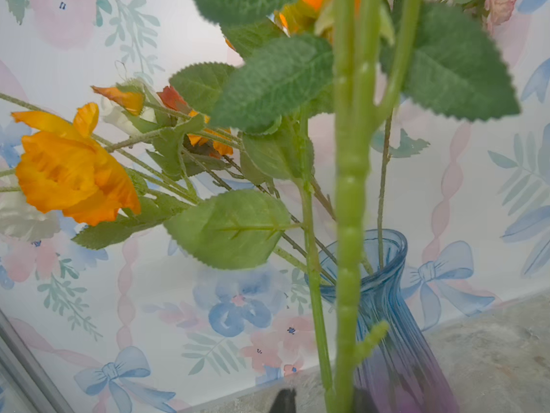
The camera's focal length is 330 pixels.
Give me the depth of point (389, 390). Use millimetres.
303 millimetres
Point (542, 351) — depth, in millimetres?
351 millimetres
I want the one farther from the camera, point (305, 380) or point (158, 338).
point (158, 338)
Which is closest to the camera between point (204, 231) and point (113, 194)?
point (204, 231)
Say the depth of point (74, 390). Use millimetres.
633 millimetres
